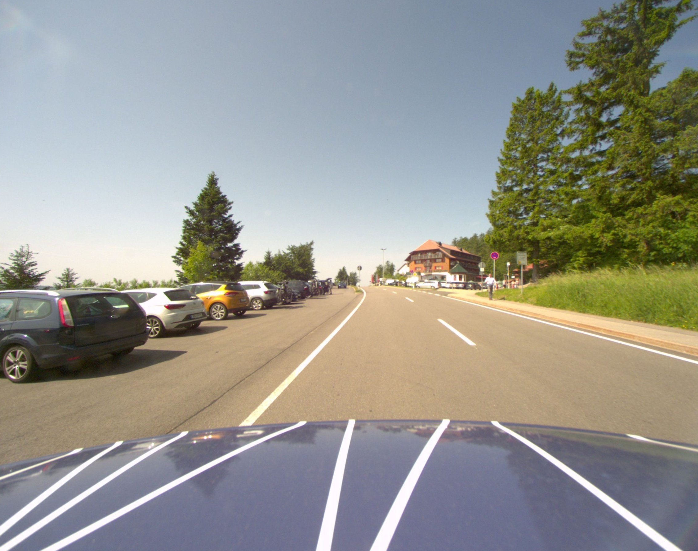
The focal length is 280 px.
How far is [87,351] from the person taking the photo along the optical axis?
4753 mm

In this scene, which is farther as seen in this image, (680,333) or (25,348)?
(680,333)

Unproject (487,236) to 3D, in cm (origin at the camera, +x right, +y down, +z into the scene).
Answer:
(1330, -369, 2659)

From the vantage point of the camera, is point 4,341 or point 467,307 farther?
point 467,307

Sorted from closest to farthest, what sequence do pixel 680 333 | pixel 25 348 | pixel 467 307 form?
pixel 25 348 < pixel 680 333 < pixel 467 307

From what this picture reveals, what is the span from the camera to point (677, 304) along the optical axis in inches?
316

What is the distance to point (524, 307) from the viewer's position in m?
14.6

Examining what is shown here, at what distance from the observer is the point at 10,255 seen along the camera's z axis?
1849cm

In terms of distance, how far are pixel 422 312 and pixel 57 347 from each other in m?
11.9

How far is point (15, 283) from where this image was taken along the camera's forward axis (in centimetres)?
1866

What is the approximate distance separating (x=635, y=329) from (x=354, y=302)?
1399 cm

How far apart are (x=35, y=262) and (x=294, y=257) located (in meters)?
35.8

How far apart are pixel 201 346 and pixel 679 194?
1010 inches

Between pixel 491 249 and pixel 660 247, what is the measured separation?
38.8 feet

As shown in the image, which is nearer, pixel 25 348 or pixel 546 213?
pixel 25 348

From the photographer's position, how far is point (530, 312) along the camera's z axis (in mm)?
11849

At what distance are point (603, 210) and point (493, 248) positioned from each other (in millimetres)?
8219

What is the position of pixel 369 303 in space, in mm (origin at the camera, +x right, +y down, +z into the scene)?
(1360, 1861, 18342)

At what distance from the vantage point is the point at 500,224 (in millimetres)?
25449

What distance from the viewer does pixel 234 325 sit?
1075cm

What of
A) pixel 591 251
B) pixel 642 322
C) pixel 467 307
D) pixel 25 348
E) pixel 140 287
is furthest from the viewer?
pixel 140 287

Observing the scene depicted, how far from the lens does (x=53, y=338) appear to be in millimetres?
4428

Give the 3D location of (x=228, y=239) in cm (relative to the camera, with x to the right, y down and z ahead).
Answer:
(-1036, -307, 2413)
